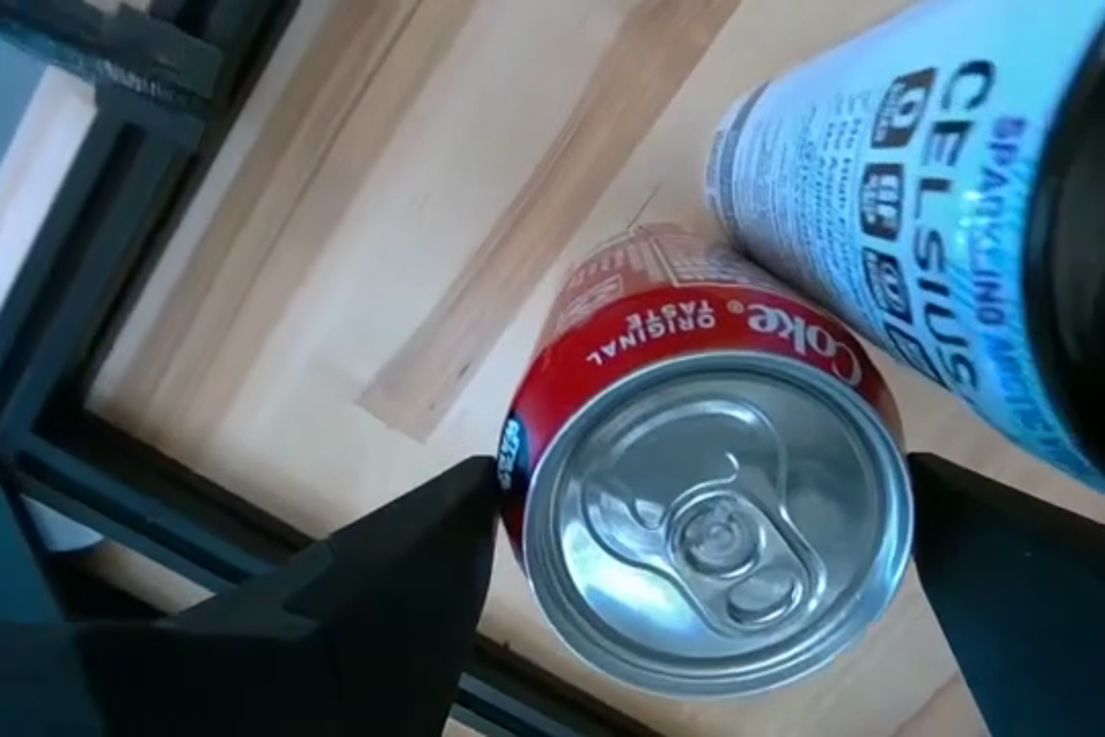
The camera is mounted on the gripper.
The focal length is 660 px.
Is the breadth of the red Coca-Cola can smaller than 1 in? True or false?
false

Need depth of the red Coca-Cola can from the camera.
approx. 3.5 in

